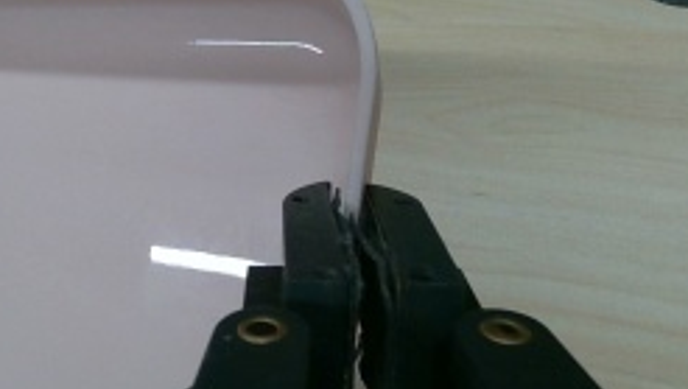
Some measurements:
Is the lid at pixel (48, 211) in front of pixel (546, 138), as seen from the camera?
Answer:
Yes.
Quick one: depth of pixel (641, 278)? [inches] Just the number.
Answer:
9.2
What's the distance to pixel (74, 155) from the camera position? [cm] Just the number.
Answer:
17.5
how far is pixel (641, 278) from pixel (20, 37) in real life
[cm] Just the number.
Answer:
23.0
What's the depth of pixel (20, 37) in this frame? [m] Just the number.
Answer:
0.180
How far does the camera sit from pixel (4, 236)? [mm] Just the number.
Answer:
176
